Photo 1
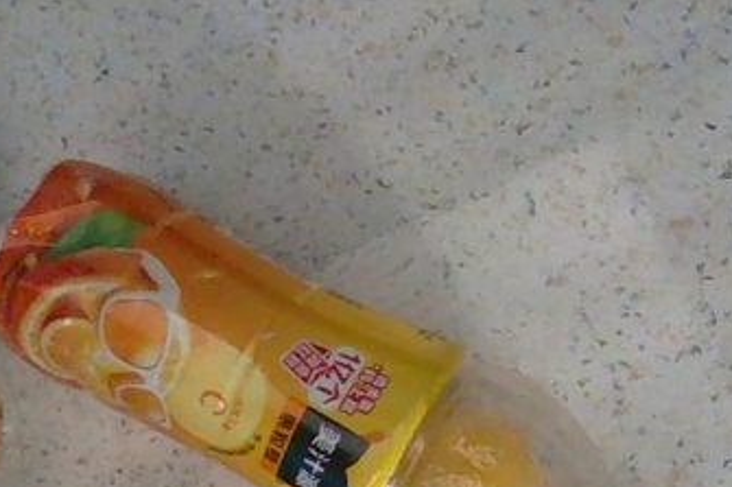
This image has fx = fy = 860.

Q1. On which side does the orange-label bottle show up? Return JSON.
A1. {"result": "left"}

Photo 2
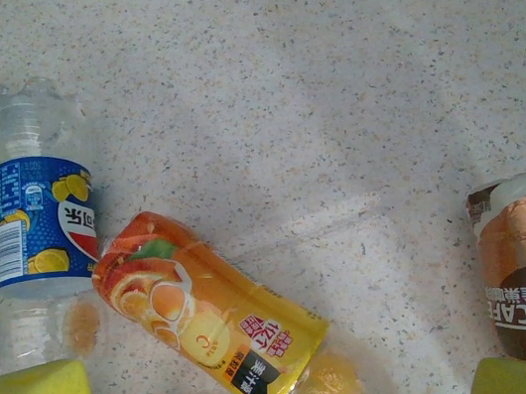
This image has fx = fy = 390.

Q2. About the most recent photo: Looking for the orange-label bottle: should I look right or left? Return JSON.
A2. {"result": "left"}

